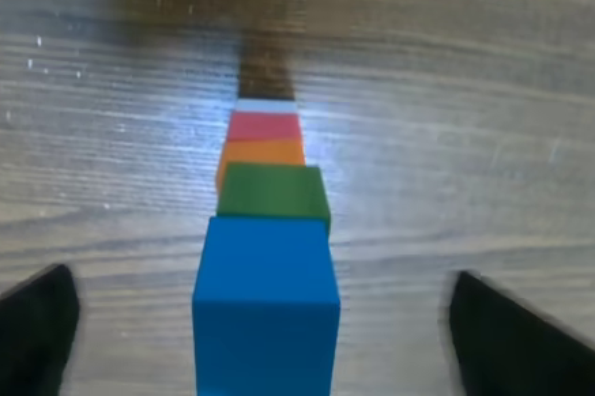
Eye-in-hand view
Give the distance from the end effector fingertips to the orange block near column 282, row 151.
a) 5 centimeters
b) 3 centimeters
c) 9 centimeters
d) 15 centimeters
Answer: a) 5 centimeters
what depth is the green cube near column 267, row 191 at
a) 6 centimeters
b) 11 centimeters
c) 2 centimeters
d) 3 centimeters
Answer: b) 11 centimeters
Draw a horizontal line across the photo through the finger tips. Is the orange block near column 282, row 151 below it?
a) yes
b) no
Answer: b) no
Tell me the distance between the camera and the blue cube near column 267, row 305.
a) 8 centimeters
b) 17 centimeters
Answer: a) 8 centimeters
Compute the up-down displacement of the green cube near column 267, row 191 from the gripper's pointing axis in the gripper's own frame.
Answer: 1 centimeter up
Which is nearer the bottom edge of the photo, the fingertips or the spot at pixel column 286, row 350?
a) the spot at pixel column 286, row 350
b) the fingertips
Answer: a) the spot at pixel column 286, row 350
